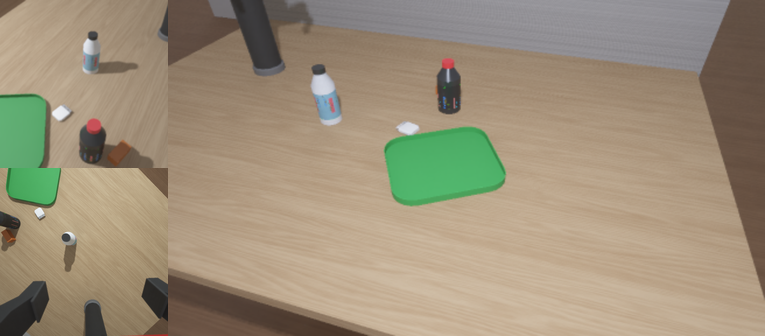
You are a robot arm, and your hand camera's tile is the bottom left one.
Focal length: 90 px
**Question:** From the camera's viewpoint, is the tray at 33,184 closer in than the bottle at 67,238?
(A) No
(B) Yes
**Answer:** A

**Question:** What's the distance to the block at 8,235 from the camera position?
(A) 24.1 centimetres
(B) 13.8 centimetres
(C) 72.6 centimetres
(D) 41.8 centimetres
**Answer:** D

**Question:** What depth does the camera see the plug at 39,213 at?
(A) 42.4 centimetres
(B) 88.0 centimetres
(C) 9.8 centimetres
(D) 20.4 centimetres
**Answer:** A

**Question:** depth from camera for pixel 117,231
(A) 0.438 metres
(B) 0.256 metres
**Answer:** A

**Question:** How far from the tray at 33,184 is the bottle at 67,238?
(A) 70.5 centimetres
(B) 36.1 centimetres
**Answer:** B

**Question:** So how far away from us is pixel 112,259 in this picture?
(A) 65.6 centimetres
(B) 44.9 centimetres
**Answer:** B

